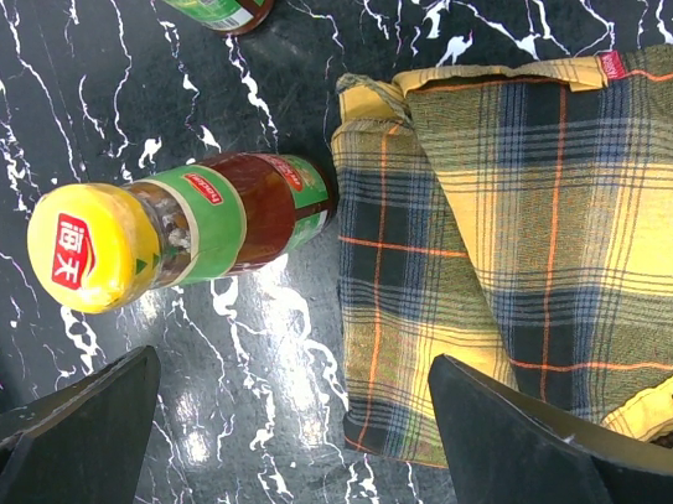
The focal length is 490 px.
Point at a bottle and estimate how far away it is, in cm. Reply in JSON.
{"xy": [217, 217], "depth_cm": 15.6}
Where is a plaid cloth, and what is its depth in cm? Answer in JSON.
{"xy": [514, 203], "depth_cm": 21.7}
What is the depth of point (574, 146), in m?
0.205
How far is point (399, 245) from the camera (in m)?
0.260
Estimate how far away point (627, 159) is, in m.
0.199
